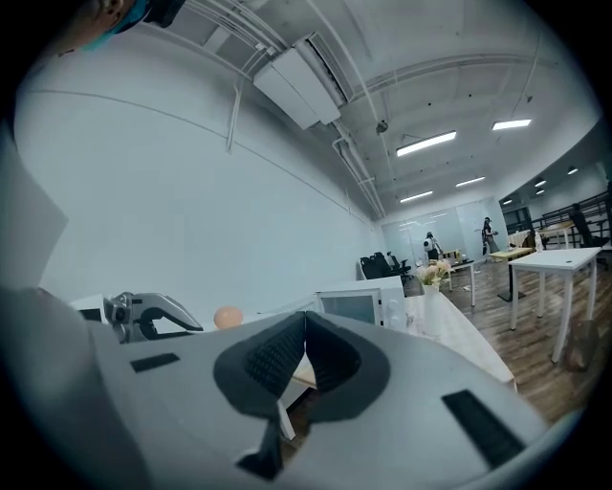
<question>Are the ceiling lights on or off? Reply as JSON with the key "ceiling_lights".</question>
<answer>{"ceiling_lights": "on"}</answer>
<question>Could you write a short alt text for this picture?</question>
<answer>Wide-angle view past a robot gripper into a white-walled workspace with tables, a microwave-like appliance and a vase of flowers.</answer>
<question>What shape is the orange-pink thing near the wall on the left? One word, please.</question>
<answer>Round</answer>
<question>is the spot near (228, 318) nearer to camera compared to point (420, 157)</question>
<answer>Yep.</answer>
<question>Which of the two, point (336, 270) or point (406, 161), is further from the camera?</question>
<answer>point (406, 161)</answer>
